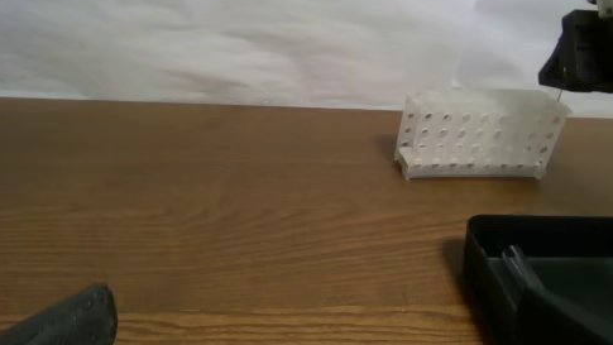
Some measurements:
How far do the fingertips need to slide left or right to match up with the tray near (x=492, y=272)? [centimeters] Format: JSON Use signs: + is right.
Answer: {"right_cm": 12.6}
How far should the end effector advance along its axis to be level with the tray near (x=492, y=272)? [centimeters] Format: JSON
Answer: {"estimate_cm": 16.2}
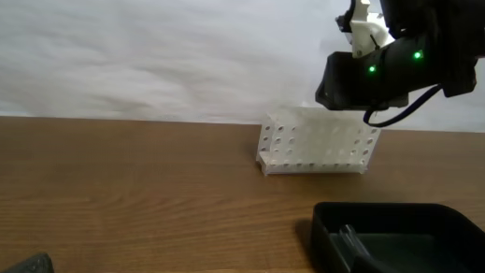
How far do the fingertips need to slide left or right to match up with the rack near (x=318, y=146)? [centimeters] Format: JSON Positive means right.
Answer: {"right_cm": 17.2}
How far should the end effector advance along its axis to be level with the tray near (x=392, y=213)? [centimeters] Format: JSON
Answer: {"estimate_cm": 23.0}
